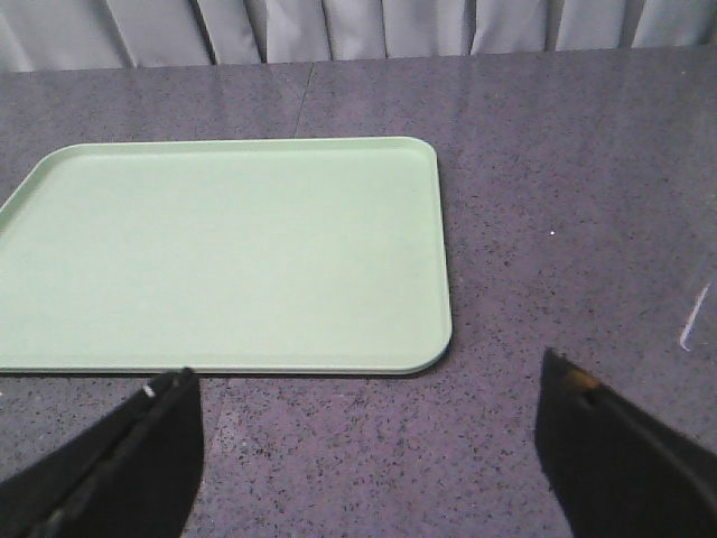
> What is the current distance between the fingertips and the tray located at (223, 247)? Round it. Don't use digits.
Thirty-four centimetres.
